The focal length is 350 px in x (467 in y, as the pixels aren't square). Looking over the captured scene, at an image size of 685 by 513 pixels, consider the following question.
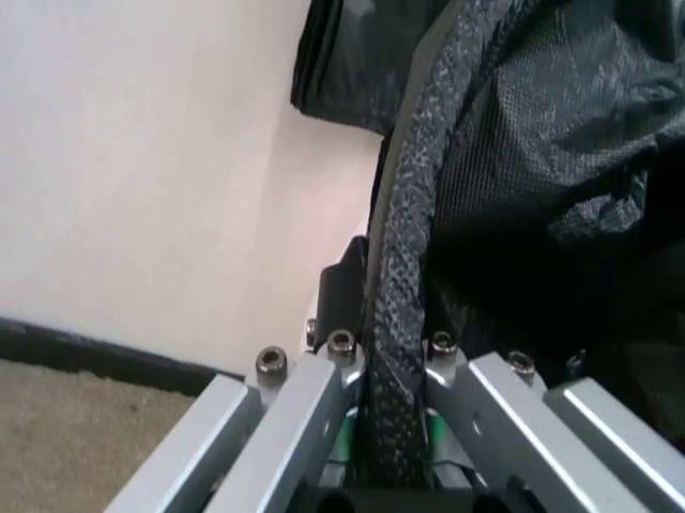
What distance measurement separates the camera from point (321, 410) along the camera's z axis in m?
0.07

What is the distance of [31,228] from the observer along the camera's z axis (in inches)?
15.87

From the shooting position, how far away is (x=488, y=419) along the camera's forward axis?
0.07m

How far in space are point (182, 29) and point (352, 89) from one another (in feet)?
0.58

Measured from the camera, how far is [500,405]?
6.9 cm

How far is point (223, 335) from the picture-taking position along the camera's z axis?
517 mm

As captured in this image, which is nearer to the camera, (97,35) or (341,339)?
(341,339)

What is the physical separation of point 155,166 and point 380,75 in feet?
0.87

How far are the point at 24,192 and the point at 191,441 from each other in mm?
466

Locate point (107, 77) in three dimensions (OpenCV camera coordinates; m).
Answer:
(-0.240, -0.140, 0.350)

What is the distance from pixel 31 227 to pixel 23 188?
0.125ft

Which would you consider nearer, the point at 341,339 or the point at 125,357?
the point at 341,339

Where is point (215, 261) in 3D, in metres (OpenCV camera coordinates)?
(-0.169, 0.002, 0.461)

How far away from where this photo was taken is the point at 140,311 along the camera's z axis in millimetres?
477

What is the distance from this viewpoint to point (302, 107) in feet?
1.03

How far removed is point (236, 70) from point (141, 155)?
0.434 feet

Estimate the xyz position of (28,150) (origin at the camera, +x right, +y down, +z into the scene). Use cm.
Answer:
(-33.7, -8.8, 36.7)

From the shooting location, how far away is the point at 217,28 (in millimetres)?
345

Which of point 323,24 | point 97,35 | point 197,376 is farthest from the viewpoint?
point 197,376

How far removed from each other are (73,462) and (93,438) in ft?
0.10

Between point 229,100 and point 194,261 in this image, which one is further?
point 194,261

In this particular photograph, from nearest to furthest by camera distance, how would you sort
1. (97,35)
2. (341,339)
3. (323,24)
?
1. (341,339)
2. (323,24)
3. (97,35)

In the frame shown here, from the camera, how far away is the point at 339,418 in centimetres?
8.6
